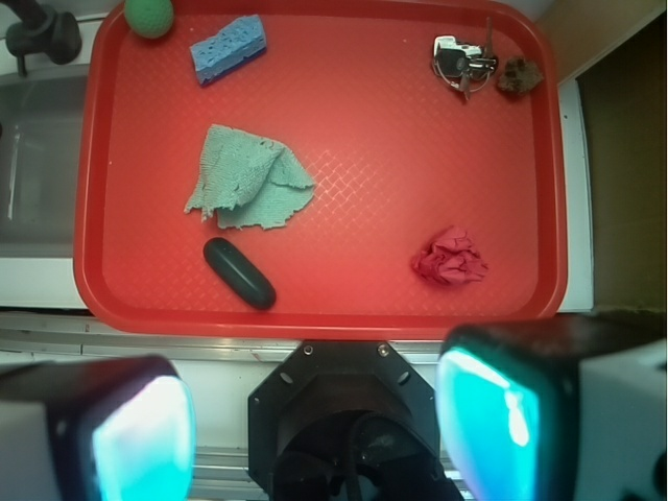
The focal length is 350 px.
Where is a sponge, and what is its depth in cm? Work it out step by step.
Position in the image: (228, 47)
Endpoints: (195, 66), (263, 27)
Span in the image = √((263 − 195)² + (66 − 27)²) = 78 px
Physical span ≈ 6.5 cm
Depth = focal length × physical span ÷ span in the image = 350 × 6.5 ÷ 78 = 29.2 cm
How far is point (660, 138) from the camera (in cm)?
24.1
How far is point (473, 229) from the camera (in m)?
0.29
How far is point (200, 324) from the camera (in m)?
0.27
